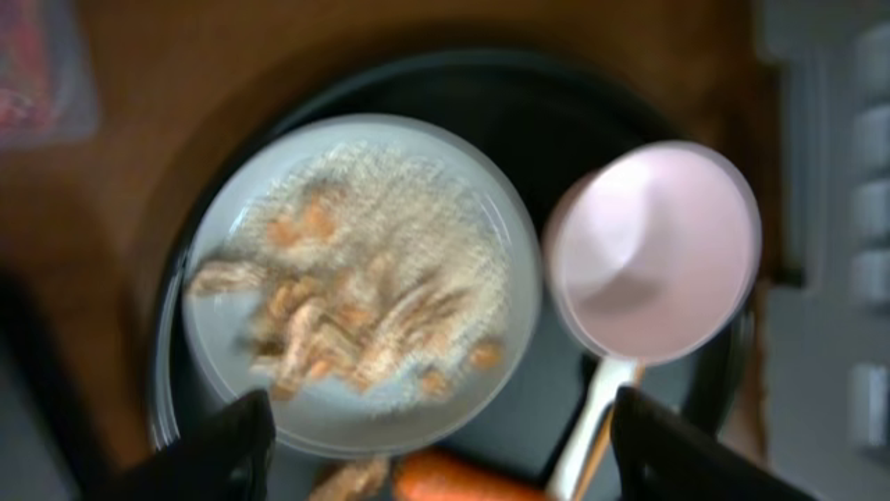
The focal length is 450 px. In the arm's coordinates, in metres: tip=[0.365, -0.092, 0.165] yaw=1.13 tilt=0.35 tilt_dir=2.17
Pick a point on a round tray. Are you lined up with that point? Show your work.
Round tray: pixel (543, 113)
Where the gripper would land: (393, 271)
Gap right in the picture ≈ 0.090 m
Gap up in the picture ≈ 0.087 m
Picture right, in the arm's axes = (cos(yaw), sin(yaw)) = (cos(1.13), sin(1.13)) = (0.427, 0.904)
Picture up, in the arm's axes = (-sin(yaw), cos(yaw)) = (-0.904, 0.427)
Move = gap right × picture right + gap up × picture up = 0.090 × (0.427, 0.904) + 0.087 × (-0.904, 0.427) = (-0.040, 0.119) m
New position = tip + move = (0.365, -0.092) + (-0.040, 0.119) = (0.325, 0.027) m
Length of the move = √((-0.040)² + 0.119²) = 0.126 m
Lined up (within 0.02 m)? 0.126 ≥ 0.02, so no
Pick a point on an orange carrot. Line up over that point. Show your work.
Orange carrot: pixel (434, 479)
Where the gripper would land: (393, 271)
Gap right in the picture ≈ 0.024 m
Gap up in the picture ≈ -0.125 m
Picture right, in the arm's axes = (cos(yaw), sin(yaw)) = (cos(1.13), sin(1.13)) = (0.427, 0.904)
Picture up, in the arm's axes = (-sin(yaw), cos(yaw)) = (-0.904, 0.427)
Move = gap right × picture right + gap up × picture up = 0.024 × (0.427, 0.904) + (-0.125) × (-0.904, 0.427) = (0.123, -0.032) m
New position = tip + move = (0.365, -0.092) + (0.123, -0.032) = (0.488, -0.124) m
Length of the move = √(0.123² + (-0.032)²) = 0.127 m
Lined up already (within 0.02 m)? 0.127 ≥ 0.02, so no
